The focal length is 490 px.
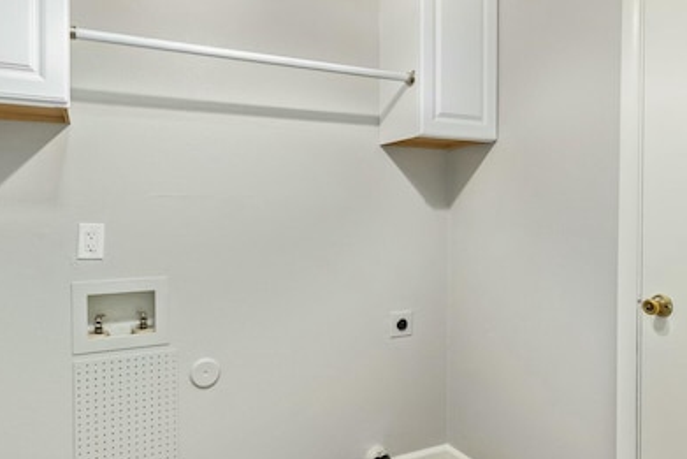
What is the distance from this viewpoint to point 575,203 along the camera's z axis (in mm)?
1767

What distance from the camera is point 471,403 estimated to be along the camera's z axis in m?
2.28

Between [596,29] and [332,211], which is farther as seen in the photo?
[332,211]

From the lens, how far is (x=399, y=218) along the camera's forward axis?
230cm

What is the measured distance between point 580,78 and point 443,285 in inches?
44.3

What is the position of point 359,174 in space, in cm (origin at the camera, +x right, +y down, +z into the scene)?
(7, -25, 220)

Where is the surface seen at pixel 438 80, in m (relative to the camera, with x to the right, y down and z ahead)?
(0.39, -0.61, 1.99)

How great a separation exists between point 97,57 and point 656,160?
1.90m

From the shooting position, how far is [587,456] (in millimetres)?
1744

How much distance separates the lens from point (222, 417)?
197cm

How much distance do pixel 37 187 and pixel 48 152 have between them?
12 centimetres

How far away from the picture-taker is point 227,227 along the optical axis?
6.44 ft

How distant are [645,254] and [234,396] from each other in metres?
1.57

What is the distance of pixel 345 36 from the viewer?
7.14 ft

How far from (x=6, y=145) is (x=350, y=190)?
4.17ft

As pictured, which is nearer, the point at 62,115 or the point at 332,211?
the point at 62,115

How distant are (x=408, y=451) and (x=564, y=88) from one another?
68.4 inches

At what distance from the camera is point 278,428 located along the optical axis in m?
2.07

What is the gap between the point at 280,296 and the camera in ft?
6.76

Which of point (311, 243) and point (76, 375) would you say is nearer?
point (76, 375)

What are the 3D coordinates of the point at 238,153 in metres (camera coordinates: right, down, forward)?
(-0.42, -0.30, 1.97)
